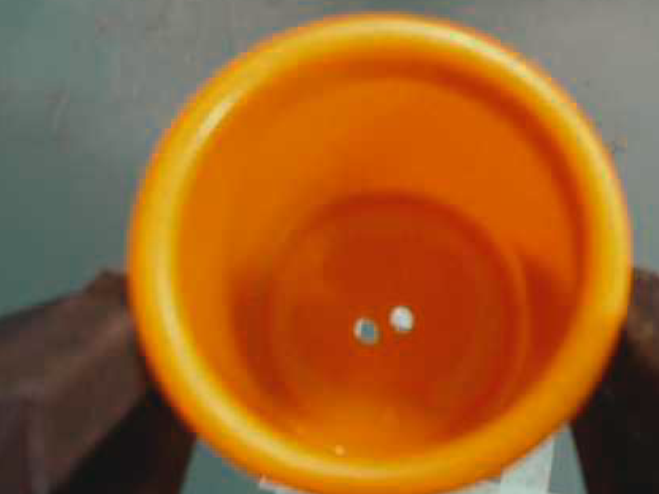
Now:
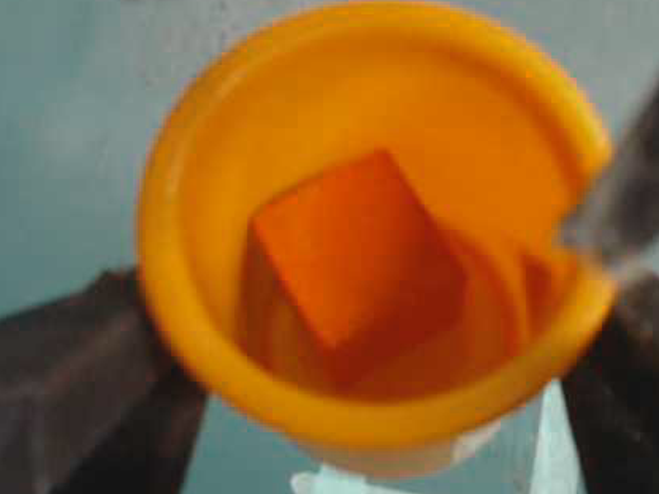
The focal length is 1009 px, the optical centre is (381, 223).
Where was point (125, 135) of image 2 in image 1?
[82, 86]
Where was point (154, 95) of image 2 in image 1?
[111, 43]
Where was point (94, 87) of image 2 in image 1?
[47, 35]
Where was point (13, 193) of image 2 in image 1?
out of view
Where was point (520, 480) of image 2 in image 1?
hidden
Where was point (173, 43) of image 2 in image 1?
out of view
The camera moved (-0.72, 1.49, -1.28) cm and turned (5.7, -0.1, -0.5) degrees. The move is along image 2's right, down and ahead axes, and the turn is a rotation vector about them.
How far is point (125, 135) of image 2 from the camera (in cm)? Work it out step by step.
Same point in image 1: (82, 86)
Lens distortion: small
Corrected for the turn = (82, 86) rotated by (-5.7, 0.1, 0.5) degrees = (87, 185)
Parallax in y = 185 − 135 = 50 px
Pixels from centre = 185 − 223 = -38 px
Depth = (focal length × move down − pixels from centre × move ahead) ÷ parallax = (1009 × 1.49 − (-38) × (-1.28)) ÷ 50 = (1503.41 − 48.64) ÷ 50 = 1454.77 ÷ 50 = 29.1 cm
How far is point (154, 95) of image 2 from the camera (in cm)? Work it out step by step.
Same point in image 1: (111, 43)
Lens distortion: small
Corrected for the turn = (111, 43) rotated by (-5.7, 0.1, 0.5) degrees = (117, 143)
Parallax in y = 143 − 95 = 48 px
Pixels from centre = 143 − 223 = -80 px
Depth = (focal length × move down − pixels from centre × move ahead) ÷ parallax = (1009 × 1.49 − (-80) × (-1.28)) ÷ 48 = (1503.41 − 102.4) ÷ 48 = 1401.01 ÷ 48 = 29.2 cm
